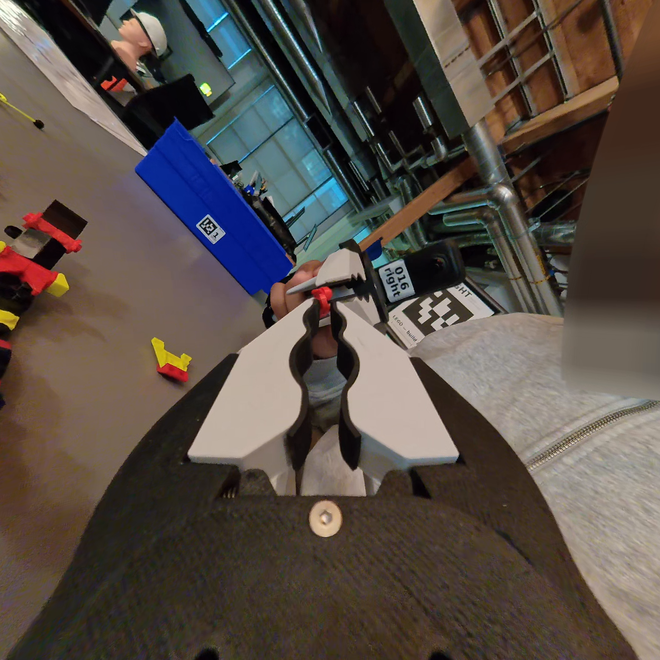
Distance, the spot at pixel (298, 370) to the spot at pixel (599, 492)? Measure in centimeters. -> The distance is about 22.1 cm.
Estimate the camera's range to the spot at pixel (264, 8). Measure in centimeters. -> I'd estimate 401.0 cm.
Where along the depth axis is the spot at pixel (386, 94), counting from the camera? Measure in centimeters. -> It's 374.2 cm away.
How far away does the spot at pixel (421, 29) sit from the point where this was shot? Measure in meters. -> It's roughly 2.084 m from the lens.
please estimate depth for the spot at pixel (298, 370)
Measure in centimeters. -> About 9.5 cm.
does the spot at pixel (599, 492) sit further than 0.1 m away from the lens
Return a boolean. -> True
